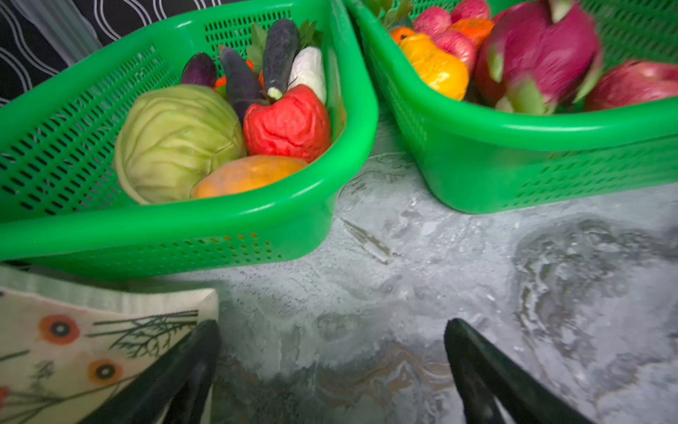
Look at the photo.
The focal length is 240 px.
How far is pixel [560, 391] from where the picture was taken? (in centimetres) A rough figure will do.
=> 12
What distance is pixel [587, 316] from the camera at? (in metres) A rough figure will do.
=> 0.13
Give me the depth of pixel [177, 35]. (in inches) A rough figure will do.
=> 13
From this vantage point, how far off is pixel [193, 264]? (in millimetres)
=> 165
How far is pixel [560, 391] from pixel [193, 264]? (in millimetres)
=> 218
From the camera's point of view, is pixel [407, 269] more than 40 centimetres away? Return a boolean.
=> False
